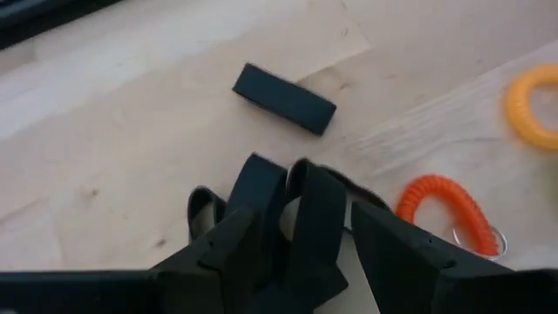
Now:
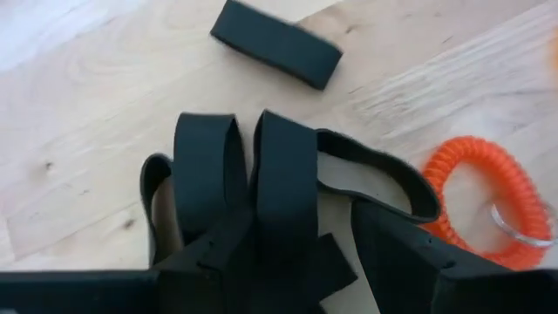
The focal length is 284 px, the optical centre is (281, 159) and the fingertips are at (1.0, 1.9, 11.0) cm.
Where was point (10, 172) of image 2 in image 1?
[62, 197]
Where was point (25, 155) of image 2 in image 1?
[75, 184]
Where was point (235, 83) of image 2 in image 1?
[251, 128]
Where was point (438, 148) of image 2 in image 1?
[409, 184]
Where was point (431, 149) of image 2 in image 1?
[405, 184]
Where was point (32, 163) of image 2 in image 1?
[81, 191]
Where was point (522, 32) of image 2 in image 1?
[480, 91]
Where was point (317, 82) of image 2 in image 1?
[317, 130]
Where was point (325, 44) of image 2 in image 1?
[324, 100]
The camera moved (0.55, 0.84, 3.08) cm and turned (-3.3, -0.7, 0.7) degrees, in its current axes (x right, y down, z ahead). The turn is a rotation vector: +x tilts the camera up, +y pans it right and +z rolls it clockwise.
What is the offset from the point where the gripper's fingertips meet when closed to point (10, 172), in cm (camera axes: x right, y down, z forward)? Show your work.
Same point in image 1: (62, 197)
Lens distortion: small
With the camera's turn undone = (62, 197) rotated by (3.3, 0.7, -0.7) degrees = (69, 183)
Parallax in x = 69 − 10 = 59 px
Pixels from centre = 69 − 281 = -212 px
Depth = (focal length × move right − pixels from centre × move ahead) / parallax = (284 × 0.55 − (-212) × 3.08) / 59 = (156.2 − (-652.96)) / 59 = 809.16 / 59 = 13.7 cm
Right of the camera = (x − centre x) × depth / focal length = (10 − 281) × 13.7 / 284 = -13.1 cm
Down from the camera = (y − centre y) × depth / focal length = (172 − 159) × 13.7 / 284 = 0.6 cm
From the fingertips = (right, down, depth) − fingertips = (-13.1, 0.6, 13.7) − (1.0, 1.9, 11.0) = (-14.1, -1.3, 2.7) cm
Between the fingers? no
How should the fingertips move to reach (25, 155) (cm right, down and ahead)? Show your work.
Same point in image 1: (75, 184)
Lens distortion: small
With the camera's turn undone = (75, 184) rotated by (3.3, 0.7, -0.7) degrees = (81, 170)
Parallax in x = 81 − 25 = 56 px
Pixels from centre = 81 − 281 = -200 px
Depth = (focal length × move right − pixels from centre × move ahead) / parallax = (284 × 0.55 − (-200) × 3.08) / 56 = (156.2 − (-616)) / 56 = 772.2 / 56 = 13.8 cm
Right of the camera ≈ -12.6 cm
Down from the camera ≈ -0.2 cm
From the fingertips = (right, down, depth) − fingertips = (-12.6, -0.2, 13.8) − (1.0, 1.9, 11.0) = (-13.6, -2.1, 2.8) cm
Between the fingers? no
